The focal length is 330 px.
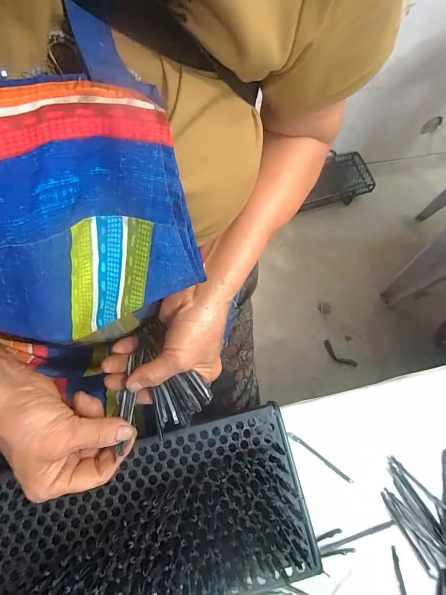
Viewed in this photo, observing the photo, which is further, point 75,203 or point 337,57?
point 337,57

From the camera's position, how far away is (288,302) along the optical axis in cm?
107.4

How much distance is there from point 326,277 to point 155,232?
3.249 feet

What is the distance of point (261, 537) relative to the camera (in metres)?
0.286

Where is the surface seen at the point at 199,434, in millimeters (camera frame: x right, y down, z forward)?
(-23, 132, 314)

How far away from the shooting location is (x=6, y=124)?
0.423ft

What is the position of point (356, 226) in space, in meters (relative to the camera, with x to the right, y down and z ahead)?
(0.497, -0.266, 1.215)

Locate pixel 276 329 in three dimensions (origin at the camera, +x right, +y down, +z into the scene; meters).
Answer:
(0.173, 0.103, 1.049)

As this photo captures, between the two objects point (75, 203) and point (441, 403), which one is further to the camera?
point (441, 403)

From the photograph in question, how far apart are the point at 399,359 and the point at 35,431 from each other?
989 millimetres

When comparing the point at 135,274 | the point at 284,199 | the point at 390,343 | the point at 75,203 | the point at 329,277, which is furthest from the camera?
the point at 329,277

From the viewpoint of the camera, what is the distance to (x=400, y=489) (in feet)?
1.225

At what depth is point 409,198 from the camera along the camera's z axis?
1224 mm

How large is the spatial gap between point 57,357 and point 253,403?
27.1 cm

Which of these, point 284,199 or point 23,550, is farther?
point 23,550

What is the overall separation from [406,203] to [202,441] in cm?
124.6

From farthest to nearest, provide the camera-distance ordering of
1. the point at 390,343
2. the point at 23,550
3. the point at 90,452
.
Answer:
the point at 390,343
the point at 23,550
the point at 90,452

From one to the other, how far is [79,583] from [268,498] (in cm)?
22.4

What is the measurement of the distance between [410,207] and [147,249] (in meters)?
1.274

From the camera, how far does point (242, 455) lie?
31.0cm

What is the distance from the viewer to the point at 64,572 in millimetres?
342

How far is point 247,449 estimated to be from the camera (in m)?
0.311

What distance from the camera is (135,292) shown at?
221 mm
